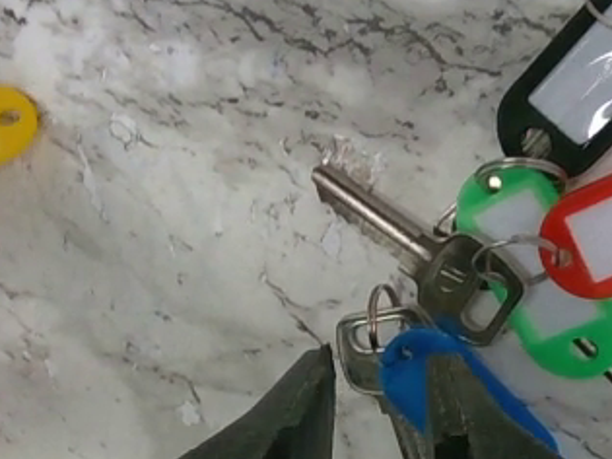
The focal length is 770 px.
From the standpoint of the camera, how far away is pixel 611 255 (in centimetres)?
14.0

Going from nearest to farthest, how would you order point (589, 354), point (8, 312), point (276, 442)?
point (276, 442) → point (589, 354) → point (8, 312)

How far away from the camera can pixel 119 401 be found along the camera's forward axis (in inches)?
8.31

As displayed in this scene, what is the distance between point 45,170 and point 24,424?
0.251ft

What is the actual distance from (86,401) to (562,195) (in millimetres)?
141

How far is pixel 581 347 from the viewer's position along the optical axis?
0.151m

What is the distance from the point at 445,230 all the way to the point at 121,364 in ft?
0.320

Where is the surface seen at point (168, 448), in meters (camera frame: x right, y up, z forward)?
(-0.036, -0.058, 0.208)

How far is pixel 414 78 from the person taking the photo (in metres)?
0.157

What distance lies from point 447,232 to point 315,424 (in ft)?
0.199

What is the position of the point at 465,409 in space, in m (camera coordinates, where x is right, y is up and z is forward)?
(0.023, -0.026, 0.106)

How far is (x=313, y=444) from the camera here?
4.41 inches

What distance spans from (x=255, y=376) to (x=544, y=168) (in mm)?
88

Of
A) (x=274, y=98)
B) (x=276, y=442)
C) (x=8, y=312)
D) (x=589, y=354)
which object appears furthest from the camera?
(x=8, y=312)

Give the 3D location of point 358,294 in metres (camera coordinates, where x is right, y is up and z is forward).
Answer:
(0.012, -0.015, 0.173)

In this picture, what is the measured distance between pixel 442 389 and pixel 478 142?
5.8 cm

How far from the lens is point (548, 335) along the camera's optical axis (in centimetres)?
15.3

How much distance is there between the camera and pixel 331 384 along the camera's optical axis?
0.444 ft

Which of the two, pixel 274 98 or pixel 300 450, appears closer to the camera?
pixel 300 450

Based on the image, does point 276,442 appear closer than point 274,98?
Yes

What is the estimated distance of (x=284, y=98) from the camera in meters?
0.171

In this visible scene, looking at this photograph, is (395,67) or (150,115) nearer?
(395,67)

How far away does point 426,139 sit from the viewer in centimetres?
15.9
